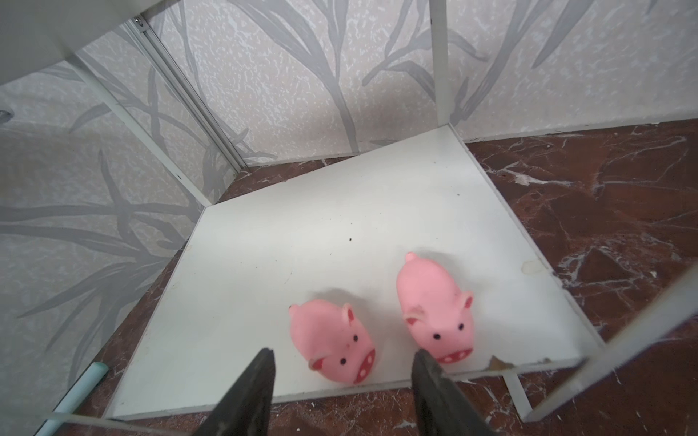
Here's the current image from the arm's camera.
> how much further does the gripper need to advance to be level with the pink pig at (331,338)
21 millimetres
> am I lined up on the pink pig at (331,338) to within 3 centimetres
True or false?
true
